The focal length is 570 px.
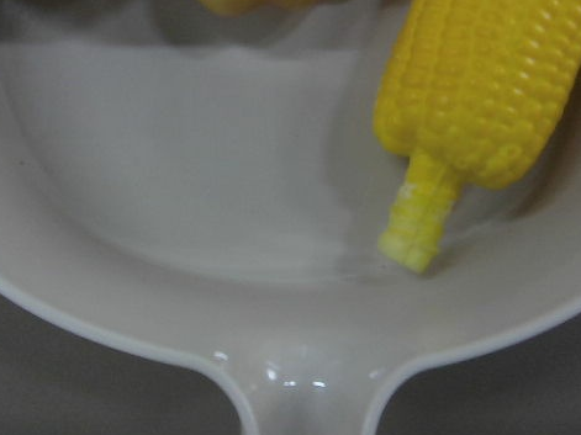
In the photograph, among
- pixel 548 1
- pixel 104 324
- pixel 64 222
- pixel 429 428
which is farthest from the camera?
pixel 429 428

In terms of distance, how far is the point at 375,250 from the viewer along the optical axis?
0.190m

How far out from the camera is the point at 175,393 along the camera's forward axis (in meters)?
0.192

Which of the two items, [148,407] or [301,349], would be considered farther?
[148,407]

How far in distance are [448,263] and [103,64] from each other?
12.7 cm

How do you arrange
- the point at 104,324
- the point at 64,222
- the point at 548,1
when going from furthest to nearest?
the point at 64,222 > the point at 548,1 > the point at 104,324

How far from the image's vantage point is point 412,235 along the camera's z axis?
169 mm

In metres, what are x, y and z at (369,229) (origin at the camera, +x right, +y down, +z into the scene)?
(0.026, 0.004, 0.192)

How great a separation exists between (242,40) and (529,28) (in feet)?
0.279

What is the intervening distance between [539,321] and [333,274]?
6.7 centimetres

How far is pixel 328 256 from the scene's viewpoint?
0.189m

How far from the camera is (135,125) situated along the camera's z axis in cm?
18.4

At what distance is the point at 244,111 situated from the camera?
0.187m

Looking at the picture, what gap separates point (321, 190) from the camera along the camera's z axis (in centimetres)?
19.0

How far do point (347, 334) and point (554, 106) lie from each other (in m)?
0.082

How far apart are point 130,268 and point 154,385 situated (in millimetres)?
46

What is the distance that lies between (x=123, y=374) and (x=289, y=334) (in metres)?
0.071

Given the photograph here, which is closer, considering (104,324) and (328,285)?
(104,324)

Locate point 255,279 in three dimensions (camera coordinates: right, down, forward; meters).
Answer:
(-0.011, 0.020, 0.184)

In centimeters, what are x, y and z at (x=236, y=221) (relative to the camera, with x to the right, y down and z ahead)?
(-1.8, 0.1, 18.7)

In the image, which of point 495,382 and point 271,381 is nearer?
point 271,381

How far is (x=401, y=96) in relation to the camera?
0.158 metres

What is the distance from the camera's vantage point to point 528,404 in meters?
0.203
